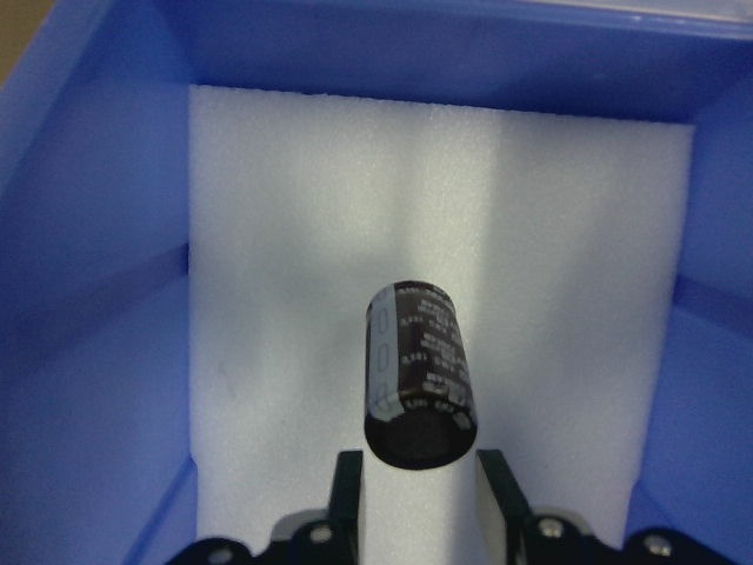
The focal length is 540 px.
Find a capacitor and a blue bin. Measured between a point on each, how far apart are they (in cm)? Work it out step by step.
Capacitor: pixel (419, 424), depth ≈ 13.7 cm
Blue bin: pixel (98, 476), depth ≈ 14.5 cm
Offset in the image plane ≈ 8.7 cm
Depth offset = 14.5 − 13.7 = 0.8 cm
Distance = √(offset in the image plane² + depth offset²) = √(8.7² + 0.8²) = 8.7 cm
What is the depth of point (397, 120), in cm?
19.3
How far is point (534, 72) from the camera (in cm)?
17.2
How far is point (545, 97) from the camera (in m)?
0.19
